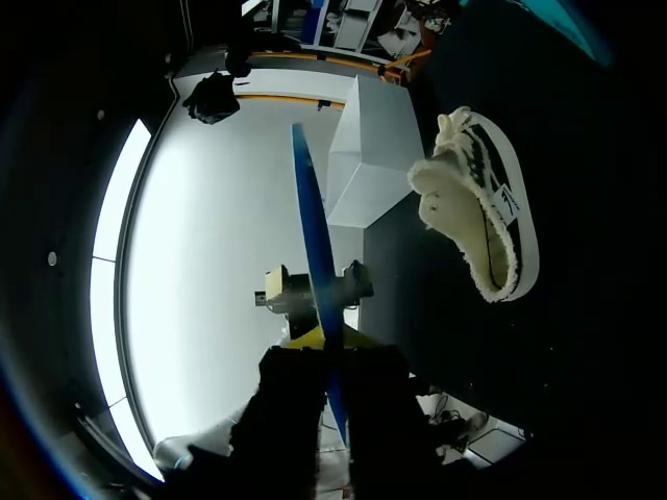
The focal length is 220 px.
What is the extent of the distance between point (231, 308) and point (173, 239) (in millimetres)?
720

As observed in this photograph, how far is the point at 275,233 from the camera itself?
1524 mm

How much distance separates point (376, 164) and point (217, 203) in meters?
1.48

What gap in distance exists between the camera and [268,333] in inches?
55.58

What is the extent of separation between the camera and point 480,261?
0.21 m

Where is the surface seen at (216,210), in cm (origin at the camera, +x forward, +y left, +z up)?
(145.8, 88.9, 28.1)

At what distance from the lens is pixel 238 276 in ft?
4.69

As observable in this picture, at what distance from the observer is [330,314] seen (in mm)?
101

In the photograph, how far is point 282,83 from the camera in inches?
64.89

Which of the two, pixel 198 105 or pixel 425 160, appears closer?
pixel 425 160

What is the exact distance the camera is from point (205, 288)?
4.496 feet

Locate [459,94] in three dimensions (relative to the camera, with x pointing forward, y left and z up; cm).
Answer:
(26.3, -21.4, 26.6)

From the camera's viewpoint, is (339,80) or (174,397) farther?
(339,80)

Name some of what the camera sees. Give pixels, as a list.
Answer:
- shoe (485, 218)

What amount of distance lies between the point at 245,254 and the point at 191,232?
19.05 inches

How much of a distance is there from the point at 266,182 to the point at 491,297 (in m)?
1.64

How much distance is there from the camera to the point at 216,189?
1.48 metres

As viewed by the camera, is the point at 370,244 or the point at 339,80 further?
the point at 339,80
